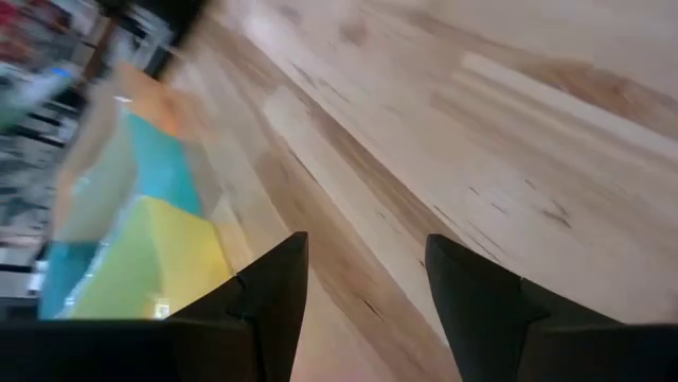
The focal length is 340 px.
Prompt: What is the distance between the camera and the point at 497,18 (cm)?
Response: Roughly 20.3 centimeters from the viewpoint.

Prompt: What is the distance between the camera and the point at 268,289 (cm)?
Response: Roughly 6.9 centimeters from the viewpoint.

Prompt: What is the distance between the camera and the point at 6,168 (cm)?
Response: Roughly 402.5 centimeters from the viewpoint.

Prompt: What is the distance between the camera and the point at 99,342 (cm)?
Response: Roughly 3.4 centimeters from the viewpoint.

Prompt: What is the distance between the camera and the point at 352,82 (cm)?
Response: Roughly 27.1 centimeters from the viewpoint.

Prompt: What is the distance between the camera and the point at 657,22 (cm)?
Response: Roughly 15.1 centimeters from the viewpoint.

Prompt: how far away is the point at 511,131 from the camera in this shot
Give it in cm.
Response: About 18.0 centimeters from the camera.

